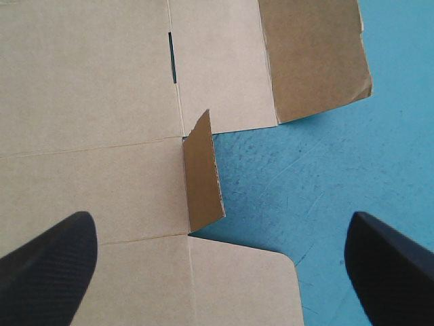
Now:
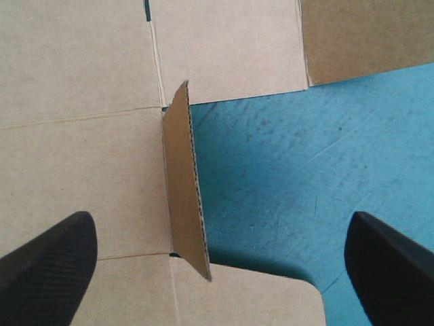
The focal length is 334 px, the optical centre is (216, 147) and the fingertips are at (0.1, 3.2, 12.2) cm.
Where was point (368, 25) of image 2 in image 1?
[310, 85]
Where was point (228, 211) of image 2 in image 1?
[227, 208]
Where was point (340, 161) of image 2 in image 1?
[301, 172]
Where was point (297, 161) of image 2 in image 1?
[273, 172]
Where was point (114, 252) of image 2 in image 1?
[148, 234]
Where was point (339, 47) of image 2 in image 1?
[295, 99]
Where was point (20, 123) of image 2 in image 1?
[84, 147]
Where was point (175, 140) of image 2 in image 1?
[196, 149]
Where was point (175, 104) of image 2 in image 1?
[198, 127]
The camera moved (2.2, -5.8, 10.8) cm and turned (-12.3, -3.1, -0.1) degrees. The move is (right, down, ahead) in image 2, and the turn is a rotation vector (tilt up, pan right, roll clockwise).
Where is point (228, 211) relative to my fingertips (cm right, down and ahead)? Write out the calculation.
In image 1: (227, 208)
Lens distortion: small
Without the rotation = (227, 208) rotated by (12.3, 3.1, 0.1) degrees = (245, 136)
Shift in y = 136 - 211 = -75 px
Pixels from centre = 136 - 147 = -11 px
Depth = (focal length * move down - pixels from centre * move ahead) / shift = (334 * (-5.8) - (-11) * 10.8) / (-75) = (-1937.2 - (-118.8)) / (-75) = -1818.4 / (-75) = 24.2 cm
Right of the camera = (x - centre x) * depth / focal length = (228 - 216) * 24.2 / 334 = 0.9 cm
Down from the camera = (y - centre y) * depth / focal length = (211 - 147) * 24.2 / 334 = 4.6 cm
Offset = (right, down, depth) - fingertips = (0.9, 4.6, 24.2) - (0.1, 3.2, 12.2) = (0.8, 1.4, 12.0) cm
Between the fingers? no
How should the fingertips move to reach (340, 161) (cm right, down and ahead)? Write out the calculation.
In image 1: (301, 172)
Lens distortion: small
Without the rotation = (301, 172) rotated by (12.3, 3.1, 0.1) degrees = (321, 100)
Shift in y = 100 - 161 = -61 px
Pixels from centre = 100 - 147 = -47 px
Depth = (focal length * move down - pixels from centre * move ahead) / shift = (334 * (-5.8) - (-47) * 10.8) / (-61) = (-1937.2 - (-507.6)) / (-61) = -1429.6 / (-61) = 23.4 cm
Right of the camera = (x - centre x) * depth / focal length = (340 - 216) * 23.4 / 334 = 8.7 cm
Down from the camera = (y - centre y) * depth / focal length = (161 - 147) * 23.4 / 334 = 1.0 cm
Offset = (right, down, depth) - fingertips = (8.7, 1.0, 23.4) - (0.1, 3.2, 12.2) = (8.6, -2.2, 11.2) cm
Between the fingers? no
